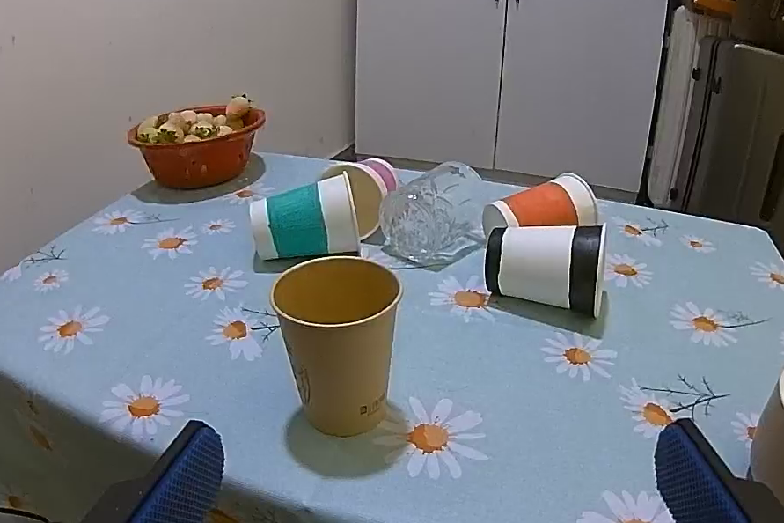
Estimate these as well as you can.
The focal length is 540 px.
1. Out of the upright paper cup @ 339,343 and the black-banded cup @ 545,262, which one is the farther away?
the black-banded cup
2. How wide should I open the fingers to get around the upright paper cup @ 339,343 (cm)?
5.7 cm
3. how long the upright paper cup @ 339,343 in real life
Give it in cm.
10.1 cm
